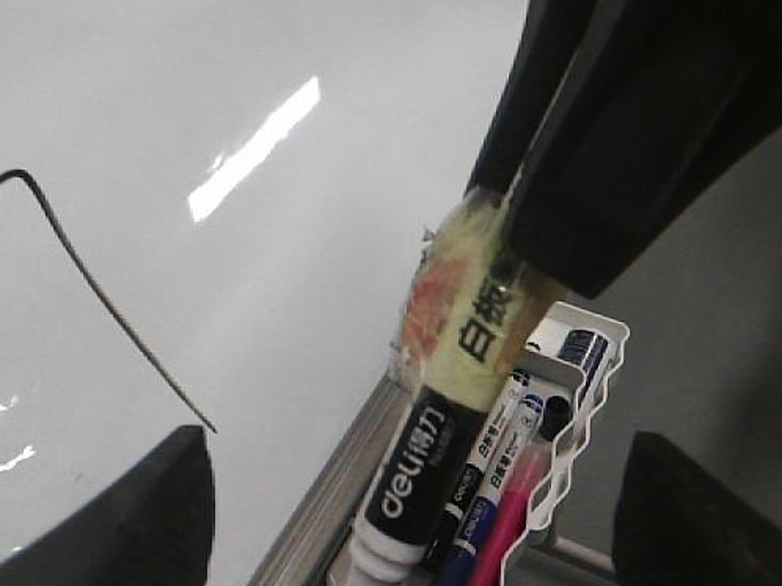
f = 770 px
Query: From fingertips to the marker at pixel column 533, row 467, what's the distance?
Result: 375mm.
